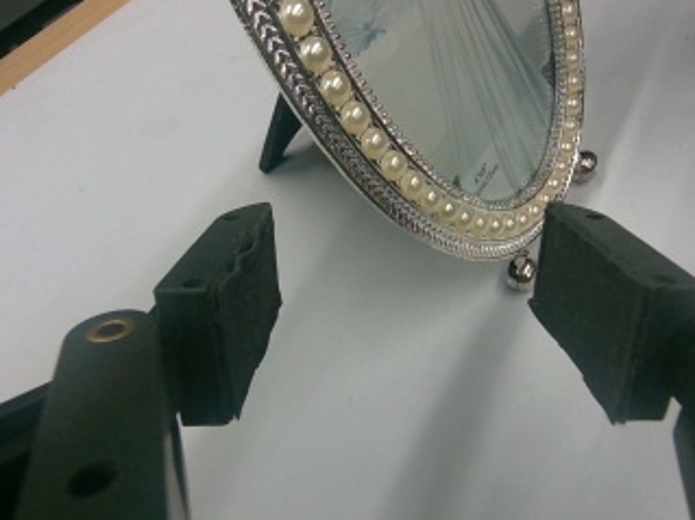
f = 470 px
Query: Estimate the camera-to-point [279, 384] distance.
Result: I'd say 168 mm.
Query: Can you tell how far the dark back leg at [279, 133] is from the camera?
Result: The depth is 223 mm.
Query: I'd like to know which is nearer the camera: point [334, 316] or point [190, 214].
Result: Pretty sure it's point [334, 316].
